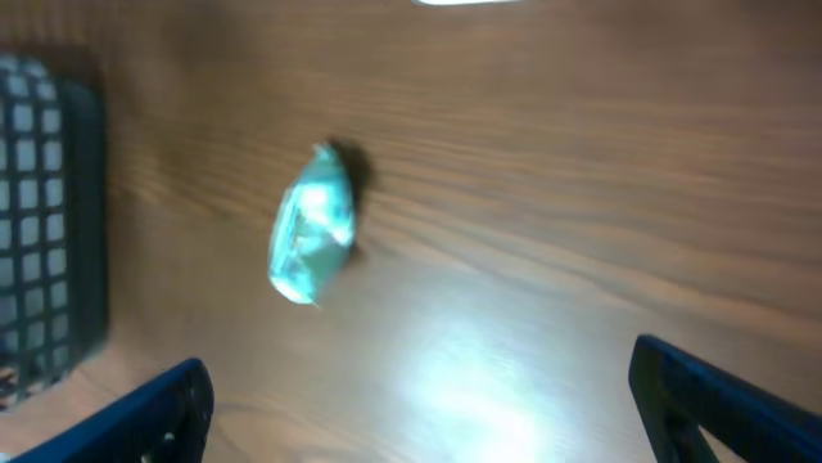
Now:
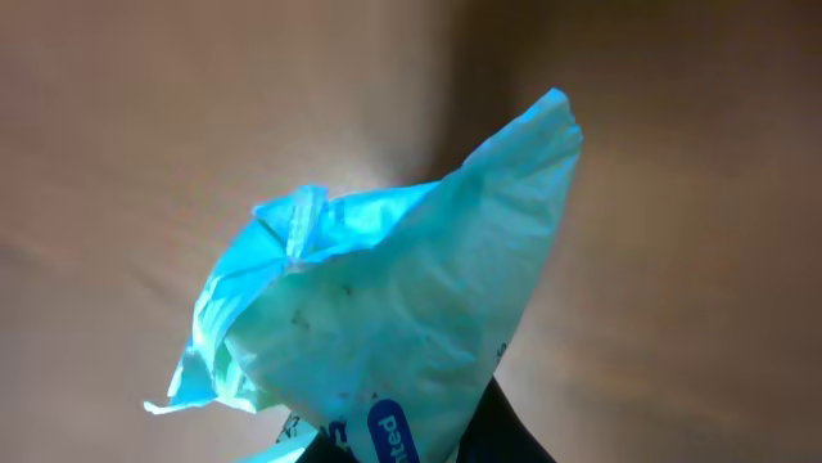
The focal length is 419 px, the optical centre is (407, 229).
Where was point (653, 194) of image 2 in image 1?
[690, 157]
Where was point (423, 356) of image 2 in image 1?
moved
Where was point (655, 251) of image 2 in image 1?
[698, 195]
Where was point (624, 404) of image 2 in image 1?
[695, 315]
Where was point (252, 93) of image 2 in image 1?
[442, 119]
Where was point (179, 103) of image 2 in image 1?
[400, 129]
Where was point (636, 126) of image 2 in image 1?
[672, 117]
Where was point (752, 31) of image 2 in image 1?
[735, 57]
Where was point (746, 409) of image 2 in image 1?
[796, 316]
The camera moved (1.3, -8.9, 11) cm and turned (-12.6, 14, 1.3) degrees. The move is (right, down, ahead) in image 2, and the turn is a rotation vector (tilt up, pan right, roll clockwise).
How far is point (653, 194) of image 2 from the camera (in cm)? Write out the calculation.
Same point in image 1: (690, 157)
Lens distortion: small
Corrected for the turn = (690, 157) rotated by (12.6, -14, -1.3) degrees = (569, 67)
Parallax in y = 67 - 194 = -127 px
Pixels from centre = 67 - 229 = -162 px
Depth = (focal length · move down - pixels from centre · move ahead) / parallax = (419 · (-8.9) - (-162) · 11) / (-127) = (-3729.1 - (-1782)) / (-127) = -1947.1 / (-127) = 15.3 cm
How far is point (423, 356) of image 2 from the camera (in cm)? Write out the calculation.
Same point in image 1: it moved, so can't triangulate
Depth by eye ≈ 7.0 cm
